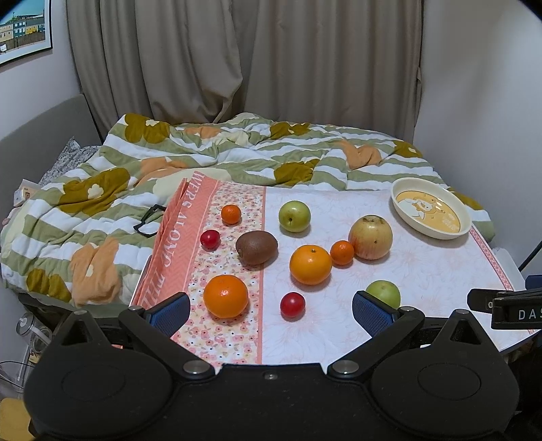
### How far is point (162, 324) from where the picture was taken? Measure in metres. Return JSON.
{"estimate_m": 0.111}

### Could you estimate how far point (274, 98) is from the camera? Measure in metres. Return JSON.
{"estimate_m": 1.403}

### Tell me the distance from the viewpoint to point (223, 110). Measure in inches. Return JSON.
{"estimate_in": 52.1}

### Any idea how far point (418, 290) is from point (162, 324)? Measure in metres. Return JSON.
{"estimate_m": 0.364}

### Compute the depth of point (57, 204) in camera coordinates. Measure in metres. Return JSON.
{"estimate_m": 0.682}

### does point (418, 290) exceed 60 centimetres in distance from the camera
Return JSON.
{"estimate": false}

